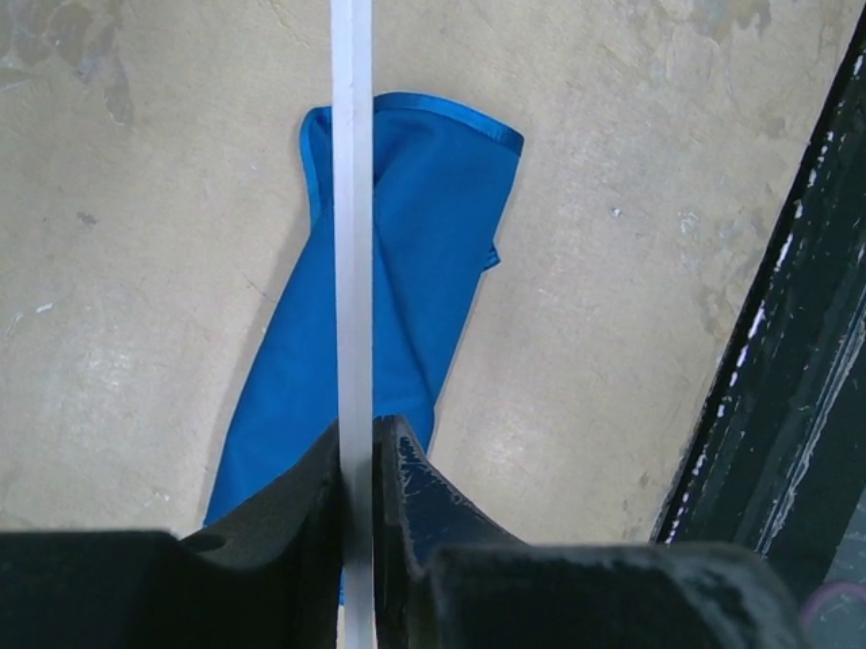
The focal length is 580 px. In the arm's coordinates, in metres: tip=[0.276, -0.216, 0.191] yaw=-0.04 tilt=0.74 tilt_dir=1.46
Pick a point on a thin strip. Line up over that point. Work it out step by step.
Thin strip: at (357, 210)
Where the gripper would land: (370, 428)
Error right in the picture ≈ -0.003 m
Error up in the picture ≈ 0.050 m
Picture right, in the arm's axes = (cos(yaw), sin(yaw)) = (cos(-0.04), sin(-0.04)) = (0.999, -0.040)
Picture up, in the arm's axes = (-sin(yaw), cos(yaw)) = (0.040, 0.999)
Move = error right · picture right + error up · picture up = -0.003 · (0.999, -0.040) + 0.050 · (0.040, 0.999) = (-0.001, 0.050) m
New position = tip + move = (0.276, -0.216) + (-0.001, 0.050) = (0.275, -0.166) m
Length of the move = √((-0.001)² + 0.050²) = 0.050 m
Lined up already (within 0.02 m)? 0.050 ≥ 0.02, so no
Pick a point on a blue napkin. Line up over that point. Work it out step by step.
Blue napkin: at (445, 152)
Where the gripper would land: (370, 428)
Error right in the picture ≈ 0.037 m
Error up in the picture ≈ 0.097 m
Picture right, in the arm's axes = (cos(yaw), sin(yaw)) = (cos(-0.04), sin(-0.04)) = (0.999, -0.040)
Picture up, in the arm's axes = (-sin(yaw), cos(yaw)) = (0.040, 0.999)
Move = error right · picture right + error up · picture up = 0.037 · (0.999, -0.040) + 0.097 · (0.040, 0.999) = (0.041, 0.095) m
New position = tip + move = (0.276, -0.216) + (0.041, 0.095) = (0.317, -0.121) m
Length of the move = √(0.041² + 0.095²) = 0.103 m
Lined up already (within 0.02 m)? 0.103 ≥ 0.02, so no
